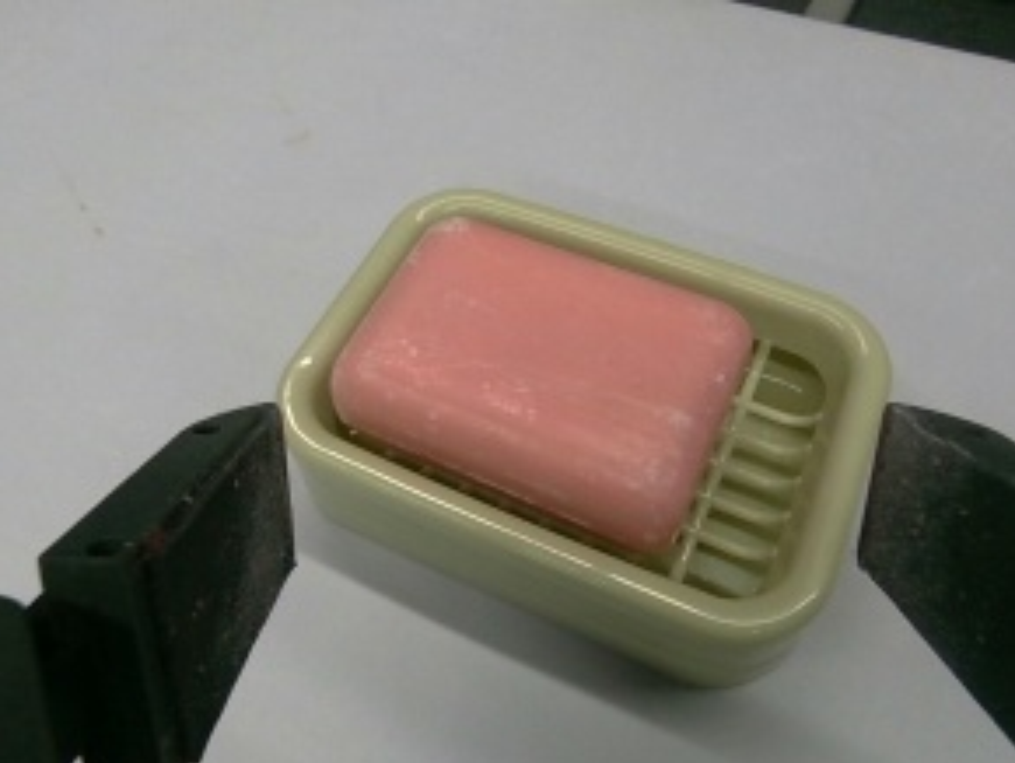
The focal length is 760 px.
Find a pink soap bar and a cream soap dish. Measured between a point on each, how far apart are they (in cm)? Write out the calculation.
Pink soap bar: pixel (544, 386), depth ≈ 14.9 cm
Cream soap dish: pixel (596, 586), depth ≈ 14.4 cm
Gap in the image plane ≈ 3.9 cm
Depth gap = 14.9 − 14.4 = 0.5 cm
Distance = √(gap in the image plane² + depth gap²) = √(3.9² + 0.5²) = 3.9 cm
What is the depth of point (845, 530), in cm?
14.6
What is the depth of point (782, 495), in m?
0.16
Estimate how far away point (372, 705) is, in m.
0.17
